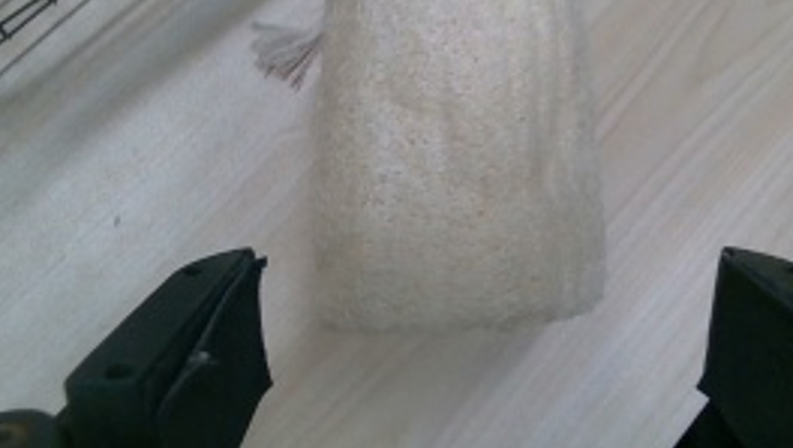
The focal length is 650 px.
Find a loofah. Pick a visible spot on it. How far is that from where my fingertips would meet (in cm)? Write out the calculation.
Where the fingertips would meet: pixel (479, 290), depth ≈ 11.4 cm
Loofah: pixel (455, 142), depth ≈ 12.4 cm
Forward = object depth - fingertip depth = 12.4 - 11.4 = 1.0 cm
Right of the fingertips ≈ -0.4 cm
Down from the fingertips ≈ -2.7 cm
Total distance = sqrt(forward^2 + right^2 + down^2) = sqrt(1.0^2 + (-0.4)^2 + (-2.7)^2) = 2.9 cm
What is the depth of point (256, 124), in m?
0.173
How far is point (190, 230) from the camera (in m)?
0.168
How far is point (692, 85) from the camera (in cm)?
20.8
